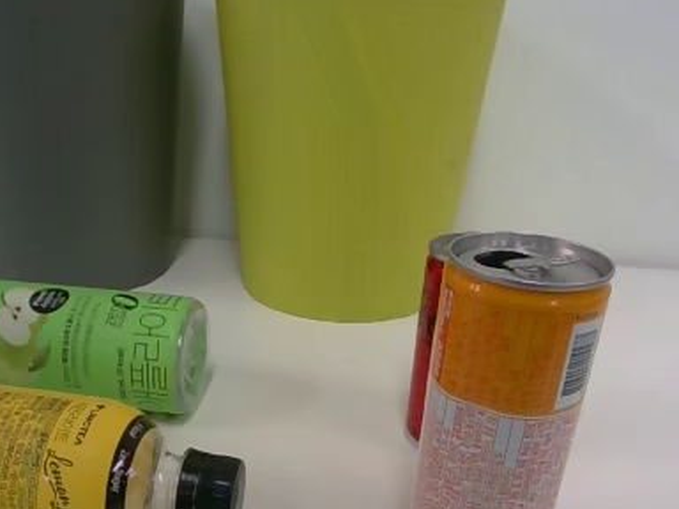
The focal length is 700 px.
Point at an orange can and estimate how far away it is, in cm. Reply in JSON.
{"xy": [506, 416], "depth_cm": 22.4}
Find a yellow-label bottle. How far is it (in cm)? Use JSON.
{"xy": [11, 462], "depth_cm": 25.5}
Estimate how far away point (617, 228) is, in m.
0.61
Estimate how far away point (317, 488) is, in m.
0.33
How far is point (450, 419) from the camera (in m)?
0.24
